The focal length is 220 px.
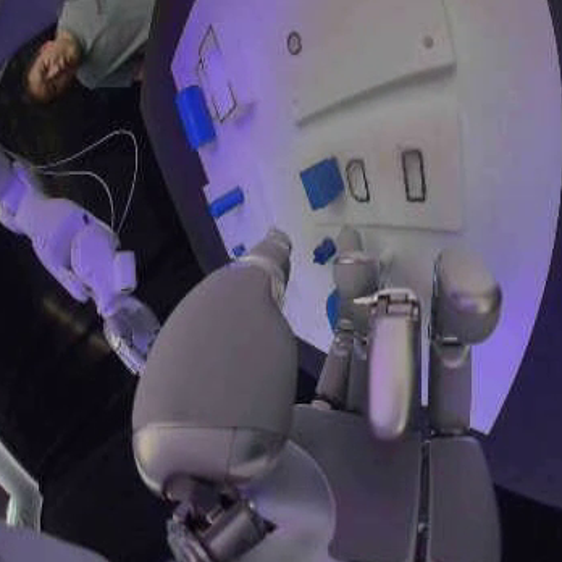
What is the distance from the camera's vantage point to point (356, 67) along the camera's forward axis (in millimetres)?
94

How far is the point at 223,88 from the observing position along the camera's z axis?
6.51 inches

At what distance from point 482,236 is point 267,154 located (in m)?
0.18

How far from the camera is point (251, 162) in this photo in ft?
0.71

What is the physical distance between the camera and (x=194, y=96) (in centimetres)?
21.3

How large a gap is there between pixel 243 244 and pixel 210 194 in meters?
0.09

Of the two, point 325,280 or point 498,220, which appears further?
point 325,280

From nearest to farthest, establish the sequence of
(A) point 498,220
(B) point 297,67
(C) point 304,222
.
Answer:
(A) point 498,220
(B) point 297,67
(C) point 304,222

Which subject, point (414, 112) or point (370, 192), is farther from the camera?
point (370, 192)

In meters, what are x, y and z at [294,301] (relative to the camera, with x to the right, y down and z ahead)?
(0.019, 0.022, 0.301)

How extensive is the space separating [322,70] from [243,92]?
83 mm

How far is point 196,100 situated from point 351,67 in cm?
19.7

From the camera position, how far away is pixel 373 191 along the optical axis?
12.5 cm

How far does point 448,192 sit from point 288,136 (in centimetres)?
12.2

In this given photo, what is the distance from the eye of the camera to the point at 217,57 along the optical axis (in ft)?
0.50

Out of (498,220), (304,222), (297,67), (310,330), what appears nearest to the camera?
(498,220)

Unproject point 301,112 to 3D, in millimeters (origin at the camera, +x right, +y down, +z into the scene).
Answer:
(12, -94, 137)

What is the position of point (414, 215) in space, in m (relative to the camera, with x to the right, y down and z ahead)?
(0.077, -0.031, 0.111)

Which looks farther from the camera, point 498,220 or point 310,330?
point 310,330

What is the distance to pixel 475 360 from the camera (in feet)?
0.40

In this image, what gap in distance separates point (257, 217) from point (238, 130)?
0.270ft

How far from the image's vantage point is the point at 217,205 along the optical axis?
0.740ft

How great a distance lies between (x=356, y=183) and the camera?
0.437ft
